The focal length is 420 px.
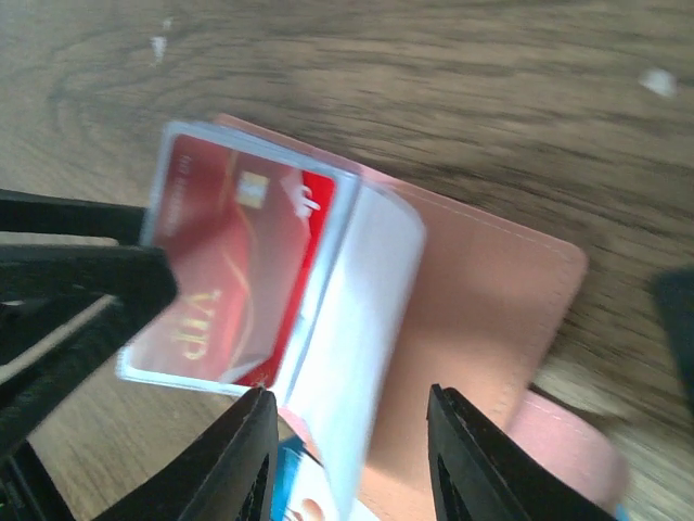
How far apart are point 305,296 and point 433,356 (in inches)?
2.01

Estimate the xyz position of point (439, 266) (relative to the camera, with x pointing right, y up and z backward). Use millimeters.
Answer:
(30, -2, -133)

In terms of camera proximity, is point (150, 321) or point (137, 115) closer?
point (150, 321)

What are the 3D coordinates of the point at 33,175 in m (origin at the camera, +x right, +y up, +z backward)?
(-0.252, 0.069, -0.338)

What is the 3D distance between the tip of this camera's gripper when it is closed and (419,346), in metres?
0.048

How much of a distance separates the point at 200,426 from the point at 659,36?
229 mm

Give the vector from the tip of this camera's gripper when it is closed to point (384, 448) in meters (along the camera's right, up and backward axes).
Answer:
(0.012, -0.030, -0.050)

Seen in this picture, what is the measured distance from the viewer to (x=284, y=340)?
0.160 meters

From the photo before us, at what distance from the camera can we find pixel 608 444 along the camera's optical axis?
0.106 m

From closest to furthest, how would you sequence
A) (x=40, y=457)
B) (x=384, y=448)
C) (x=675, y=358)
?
(x=675, y=358) → (x=384, y=448) → (x=40, y=457)

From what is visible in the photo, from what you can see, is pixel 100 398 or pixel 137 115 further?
pixel 100 398

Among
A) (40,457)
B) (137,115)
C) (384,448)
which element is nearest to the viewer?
(384,448)

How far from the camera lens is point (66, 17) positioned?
11.57 inches

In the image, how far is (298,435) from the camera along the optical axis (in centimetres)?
16.7

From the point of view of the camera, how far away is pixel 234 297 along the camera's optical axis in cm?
14.8

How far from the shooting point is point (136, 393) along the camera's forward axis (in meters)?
0.249

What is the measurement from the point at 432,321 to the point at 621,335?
0.168 feet

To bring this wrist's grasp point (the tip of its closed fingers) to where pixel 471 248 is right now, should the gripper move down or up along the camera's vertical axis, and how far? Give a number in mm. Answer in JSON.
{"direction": "up", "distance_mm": 38}

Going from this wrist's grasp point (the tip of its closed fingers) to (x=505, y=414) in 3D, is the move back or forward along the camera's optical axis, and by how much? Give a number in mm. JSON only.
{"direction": "forward", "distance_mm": 26}

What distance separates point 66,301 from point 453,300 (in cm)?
12.6

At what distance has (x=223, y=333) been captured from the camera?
0.490 ft

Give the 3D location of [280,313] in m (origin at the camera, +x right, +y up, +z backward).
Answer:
(-0.024, -0.019, -0.156)

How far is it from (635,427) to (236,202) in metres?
0.128

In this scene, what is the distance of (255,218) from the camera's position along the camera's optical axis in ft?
0.467

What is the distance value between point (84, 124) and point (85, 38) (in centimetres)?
5.6

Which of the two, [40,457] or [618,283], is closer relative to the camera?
[618,283]

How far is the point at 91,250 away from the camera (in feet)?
0.337
